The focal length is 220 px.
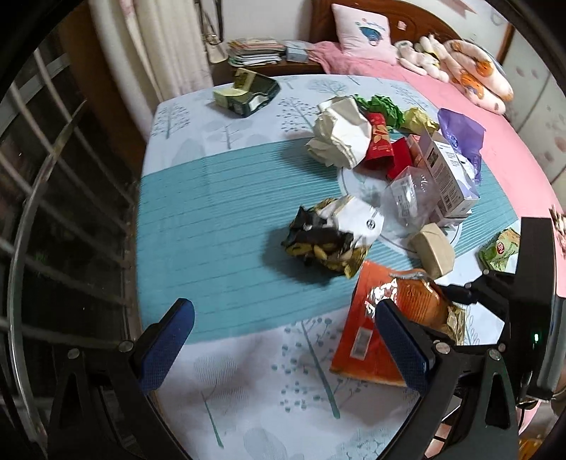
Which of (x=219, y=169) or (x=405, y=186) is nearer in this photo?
(x=405, y=186)

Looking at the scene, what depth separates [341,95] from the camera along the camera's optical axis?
351 mm

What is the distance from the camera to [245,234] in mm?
219

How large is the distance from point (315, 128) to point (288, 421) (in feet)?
1.05

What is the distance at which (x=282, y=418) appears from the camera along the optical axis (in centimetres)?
14.5

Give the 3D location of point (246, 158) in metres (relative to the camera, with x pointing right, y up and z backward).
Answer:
(-0.047, 0.102, -0.264)

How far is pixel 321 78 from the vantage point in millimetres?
383

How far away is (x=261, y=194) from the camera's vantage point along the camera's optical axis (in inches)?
9.45

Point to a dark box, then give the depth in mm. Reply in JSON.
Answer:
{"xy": [248, 92], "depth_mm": 304}

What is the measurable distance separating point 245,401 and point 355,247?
0.17m

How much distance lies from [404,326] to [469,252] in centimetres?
24.5

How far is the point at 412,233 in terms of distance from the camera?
8.79 inches

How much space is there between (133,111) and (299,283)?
0.60 m

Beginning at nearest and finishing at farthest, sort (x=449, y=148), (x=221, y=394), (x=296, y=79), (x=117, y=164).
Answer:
(x=221, y=394)
(x=449, y=148)
(x=296, y=79)
(x=117, y=164)

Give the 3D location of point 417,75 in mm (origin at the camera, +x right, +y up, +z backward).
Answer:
(801, 965, -828)

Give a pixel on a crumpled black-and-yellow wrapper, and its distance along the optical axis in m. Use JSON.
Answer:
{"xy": [329, 237], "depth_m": 0.176}

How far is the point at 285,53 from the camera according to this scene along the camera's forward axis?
0.80 m

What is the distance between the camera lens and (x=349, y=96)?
0.22m

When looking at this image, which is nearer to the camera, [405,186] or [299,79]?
[405,186]
